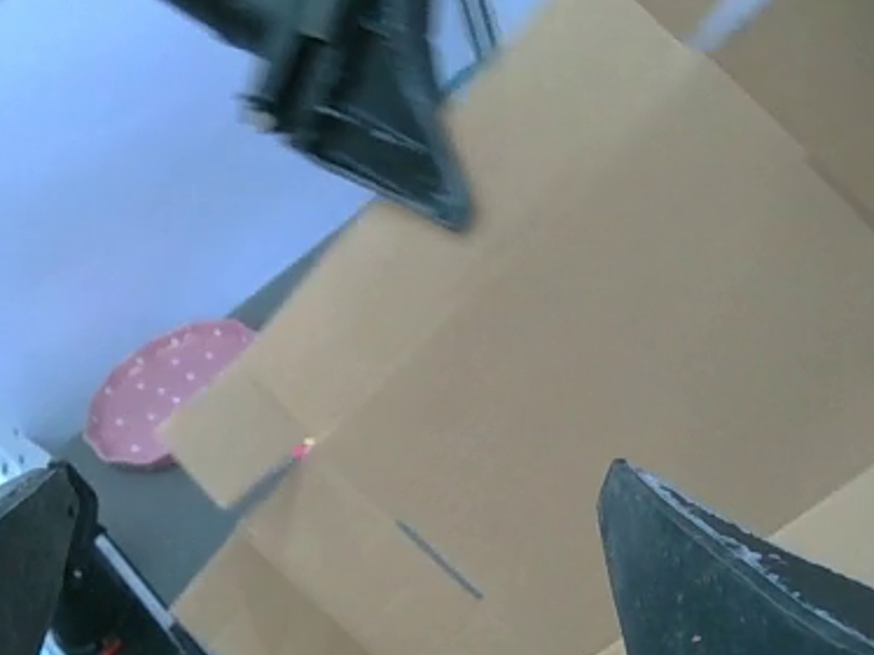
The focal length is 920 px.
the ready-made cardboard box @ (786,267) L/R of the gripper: Right
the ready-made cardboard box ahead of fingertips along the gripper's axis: 20cm
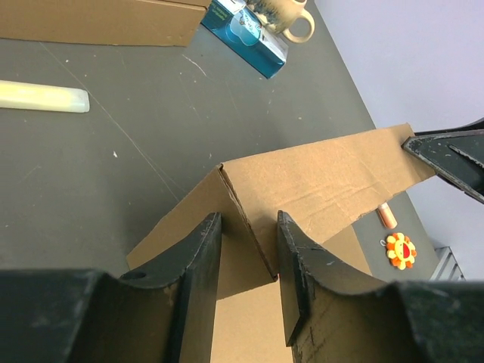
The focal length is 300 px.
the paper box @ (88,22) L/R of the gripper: Left
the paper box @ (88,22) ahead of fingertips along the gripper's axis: 23cm
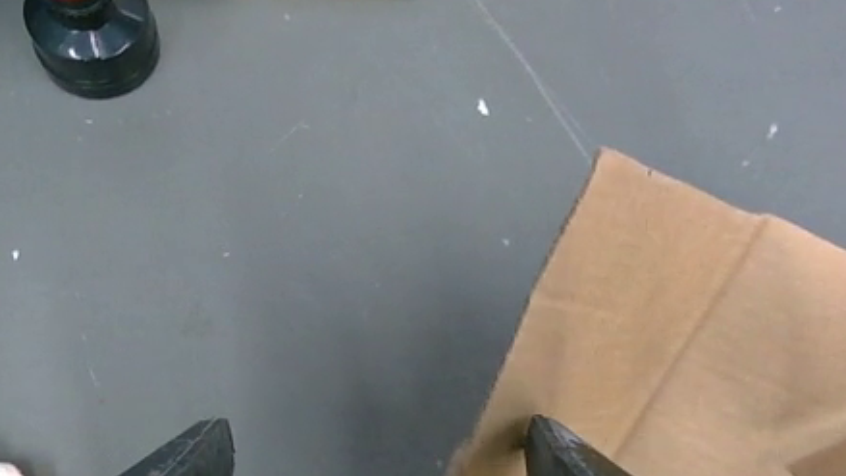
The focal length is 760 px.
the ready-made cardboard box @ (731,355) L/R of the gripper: Right
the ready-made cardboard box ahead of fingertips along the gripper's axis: 3cm
